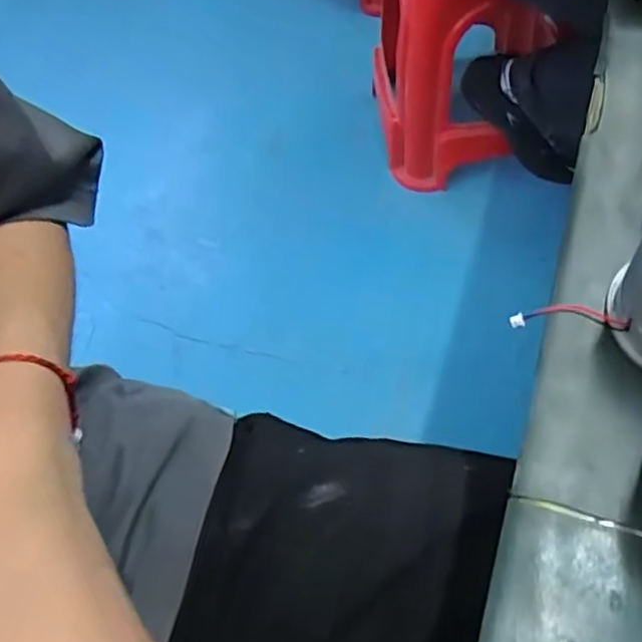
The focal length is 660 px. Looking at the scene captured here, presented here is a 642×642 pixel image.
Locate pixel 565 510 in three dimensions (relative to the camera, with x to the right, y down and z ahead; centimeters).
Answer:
(8.2, 6.2, 21.8)

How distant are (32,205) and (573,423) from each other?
25.6 centimetres

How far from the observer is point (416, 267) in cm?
126.4

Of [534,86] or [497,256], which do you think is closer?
[534,86]

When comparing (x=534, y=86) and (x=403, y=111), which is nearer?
(x=534, y=86)

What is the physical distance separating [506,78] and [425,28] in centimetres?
15.1

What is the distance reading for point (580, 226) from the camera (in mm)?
272

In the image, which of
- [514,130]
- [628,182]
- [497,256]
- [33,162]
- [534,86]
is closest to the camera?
[628,182]

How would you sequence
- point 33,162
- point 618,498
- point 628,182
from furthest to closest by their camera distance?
point 33,162 → point 628,182 → point 618,498

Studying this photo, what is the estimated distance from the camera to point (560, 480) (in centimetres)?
22.3

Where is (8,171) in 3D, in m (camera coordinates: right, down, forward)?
(-0.133, -0.066, 0.298)

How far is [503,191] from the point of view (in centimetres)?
110.7

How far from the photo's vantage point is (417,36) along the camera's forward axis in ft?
3.325

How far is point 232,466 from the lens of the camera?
1.259 feet

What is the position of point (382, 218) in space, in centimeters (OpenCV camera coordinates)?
(12.9, -21.1, 132.3)

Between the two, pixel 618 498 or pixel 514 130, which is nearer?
pixel 618 498

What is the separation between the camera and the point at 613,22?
1.075ft

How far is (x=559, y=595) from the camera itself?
0.681ft

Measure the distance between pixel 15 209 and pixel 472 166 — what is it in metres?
0.949

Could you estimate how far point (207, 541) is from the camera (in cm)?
35.0

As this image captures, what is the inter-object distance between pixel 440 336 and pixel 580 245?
0.968 m

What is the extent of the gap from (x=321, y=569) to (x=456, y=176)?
946 millimetres

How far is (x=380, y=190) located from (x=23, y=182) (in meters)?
1.062
